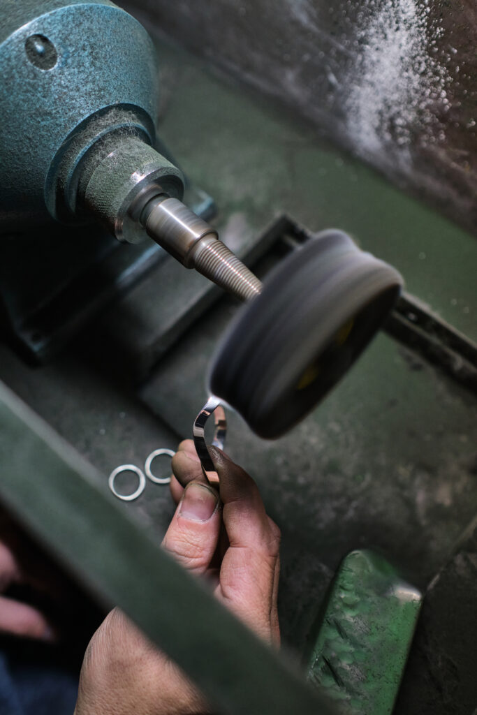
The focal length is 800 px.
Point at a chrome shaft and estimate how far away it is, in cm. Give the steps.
Position in the image: (197, 245)
Endpoints: (147, 204), (258, 294)
Size in pixels = sqrt((258 - 147)^2 + (294 - 204)^2) = 143 px
True size: about 7.9 cm
Depth = focal length * true size / size in pixels = 800 * 7.9 / 143 = 44.2 cm
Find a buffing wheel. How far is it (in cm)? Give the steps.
Position in the image: (302, 332)
Endpoints: (237, 410), (367, 253)
Size in pixels = sqrt((367 - 237)^2 + (410 - 253)^2) = 204 px
True size: about 10.0 cm
Depth = focal length * true size / size in pixels = 800 * 10.0 / 204 = 39.2 cm
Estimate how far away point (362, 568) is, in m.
0.480
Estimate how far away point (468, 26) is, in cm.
42.7
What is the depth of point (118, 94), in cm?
44.6
